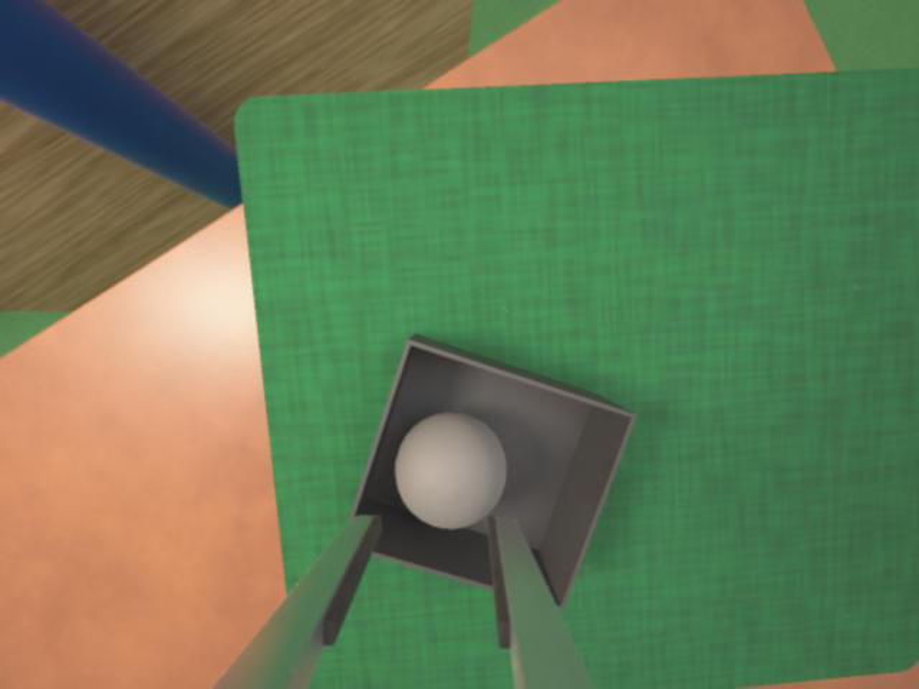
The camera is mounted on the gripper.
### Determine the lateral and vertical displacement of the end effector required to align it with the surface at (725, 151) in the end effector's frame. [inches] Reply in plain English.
Shift 7.3 inches to the right and 7.1 inches up.

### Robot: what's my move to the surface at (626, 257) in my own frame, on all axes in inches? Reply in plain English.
4.7 inches to the right, 4.3 inches up and 5.9 inches forward to reach the surface at (626, 257).

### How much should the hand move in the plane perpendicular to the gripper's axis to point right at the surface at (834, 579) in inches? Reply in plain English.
Move the gripper 11.4 inches to the right and 5.1 inches down.

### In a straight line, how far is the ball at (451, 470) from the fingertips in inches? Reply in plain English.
My estimate: 3.2 inches.

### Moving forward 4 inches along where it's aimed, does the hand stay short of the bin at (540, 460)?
Yes.

